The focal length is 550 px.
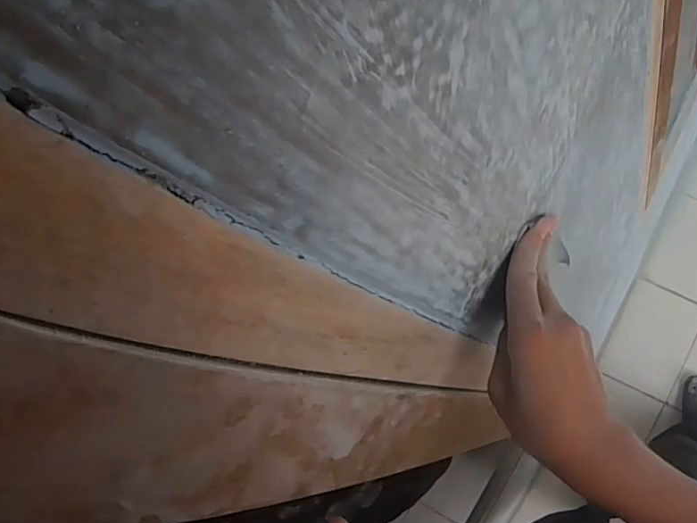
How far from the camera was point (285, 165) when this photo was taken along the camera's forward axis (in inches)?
6.56

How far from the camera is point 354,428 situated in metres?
0.293

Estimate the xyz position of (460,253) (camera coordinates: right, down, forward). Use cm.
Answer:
(6.3, -0.4, 30.5)

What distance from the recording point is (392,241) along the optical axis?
24.0 cm

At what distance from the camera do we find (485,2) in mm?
201

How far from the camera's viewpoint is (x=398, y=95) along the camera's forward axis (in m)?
0.192

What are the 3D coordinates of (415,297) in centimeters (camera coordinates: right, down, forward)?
(3.5, 1.9, 28.8)

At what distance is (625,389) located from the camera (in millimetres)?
1379

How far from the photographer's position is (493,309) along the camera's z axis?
394mm

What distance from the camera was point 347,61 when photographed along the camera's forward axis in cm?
16.3

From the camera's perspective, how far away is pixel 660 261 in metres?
1.402
